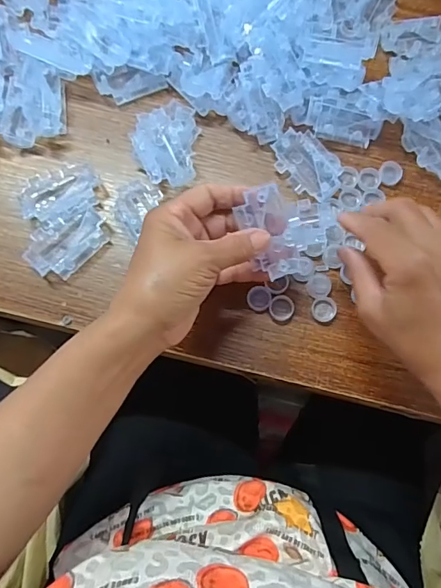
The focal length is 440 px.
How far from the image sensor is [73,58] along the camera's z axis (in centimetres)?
41.3

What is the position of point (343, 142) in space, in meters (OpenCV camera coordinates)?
(0.114, -0.138, 0.394)

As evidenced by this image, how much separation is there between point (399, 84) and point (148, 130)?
0.219 m

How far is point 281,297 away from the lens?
363 millimetres

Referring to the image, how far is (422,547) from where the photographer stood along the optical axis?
0.440 meters

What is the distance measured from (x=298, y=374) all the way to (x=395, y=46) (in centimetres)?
33.4

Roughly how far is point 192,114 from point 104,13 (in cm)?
11.5

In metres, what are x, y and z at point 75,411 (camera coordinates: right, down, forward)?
(-0.090, 0.075, 0.289)

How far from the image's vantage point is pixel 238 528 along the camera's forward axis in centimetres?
33.3

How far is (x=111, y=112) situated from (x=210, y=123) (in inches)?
3.64

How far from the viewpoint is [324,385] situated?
13.72 inches

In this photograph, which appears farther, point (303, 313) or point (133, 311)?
point (303, 313)

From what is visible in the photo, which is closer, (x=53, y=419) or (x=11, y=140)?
(x=53, y=419)

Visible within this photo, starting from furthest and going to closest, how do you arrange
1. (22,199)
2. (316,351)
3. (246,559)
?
(22,199)
(316,351)
(246,559)

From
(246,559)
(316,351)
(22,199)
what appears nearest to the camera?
(246,559)

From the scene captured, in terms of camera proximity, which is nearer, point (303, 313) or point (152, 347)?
point (152, 347)

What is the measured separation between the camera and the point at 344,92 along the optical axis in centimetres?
38.9

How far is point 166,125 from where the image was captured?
392 millimetres

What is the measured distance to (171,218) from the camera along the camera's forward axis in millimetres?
298

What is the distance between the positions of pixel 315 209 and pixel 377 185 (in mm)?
64

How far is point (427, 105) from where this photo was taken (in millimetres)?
387

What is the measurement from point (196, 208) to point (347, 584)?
0.269 metres

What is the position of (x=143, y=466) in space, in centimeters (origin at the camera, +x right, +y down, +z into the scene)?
(-7.1, 16.5, 42.8)
